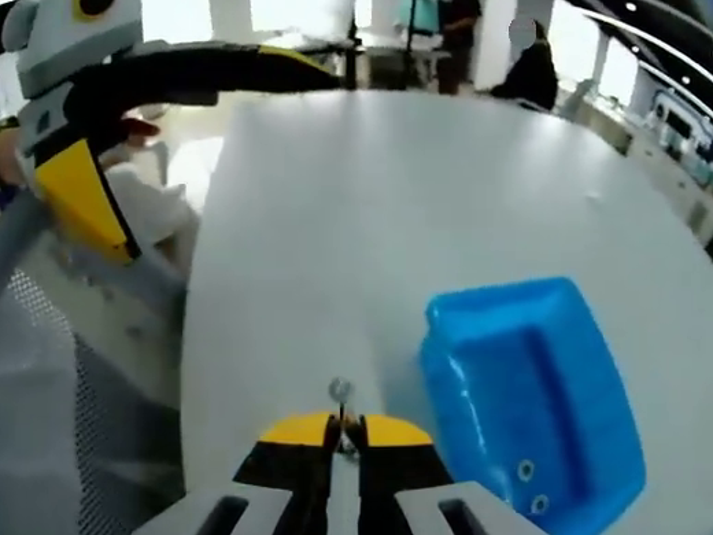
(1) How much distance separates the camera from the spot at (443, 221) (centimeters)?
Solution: 28.7 cm from the camera.
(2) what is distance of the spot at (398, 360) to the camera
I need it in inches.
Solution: 7.4 in.
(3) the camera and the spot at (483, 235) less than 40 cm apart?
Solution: Yes.
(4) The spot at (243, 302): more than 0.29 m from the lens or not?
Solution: No.
